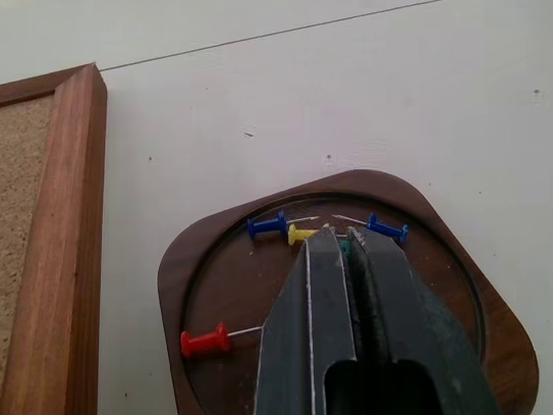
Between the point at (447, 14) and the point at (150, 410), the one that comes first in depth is the point at (150, 410).
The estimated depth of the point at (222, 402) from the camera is 0.103 m.
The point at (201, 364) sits 0.111 m from the camera.
